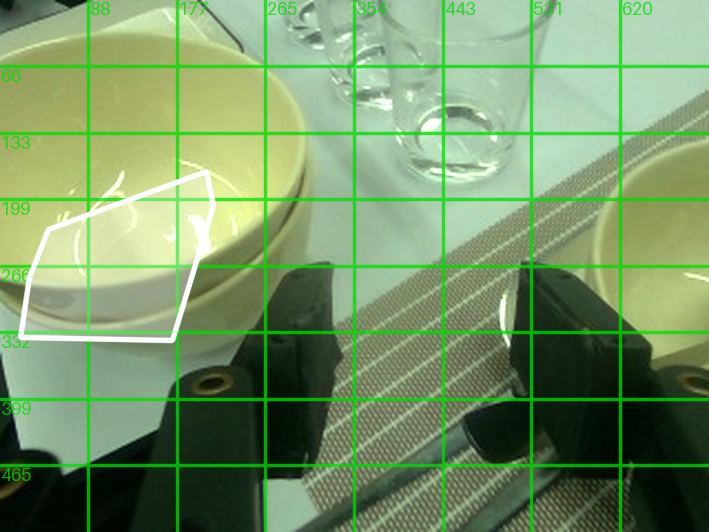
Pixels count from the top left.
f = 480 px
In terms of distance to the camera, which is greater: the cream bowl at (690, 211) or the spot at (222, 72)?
spot at (222, 72)
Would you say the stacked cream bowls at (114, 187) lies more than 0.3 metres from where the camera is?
no
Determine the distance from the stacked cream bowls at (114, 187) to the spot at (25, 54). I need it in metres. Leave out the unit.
0.056
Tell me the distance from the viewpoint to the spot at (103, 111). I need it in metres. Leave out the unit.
0.206
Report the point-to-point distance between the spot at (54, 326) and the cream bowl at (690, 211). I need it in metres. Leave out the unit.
0.224
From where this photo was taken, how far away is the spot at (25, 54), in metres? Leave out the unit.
0.183
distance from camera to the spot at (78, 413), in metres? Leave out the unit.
0.207
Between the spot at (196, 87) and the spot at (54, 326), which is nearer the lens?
spot at (54, 326)
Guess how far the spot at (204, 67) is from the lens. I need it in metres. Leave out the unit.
0.202
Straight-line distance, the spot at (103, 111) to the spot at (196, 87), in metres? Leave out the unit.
0.040
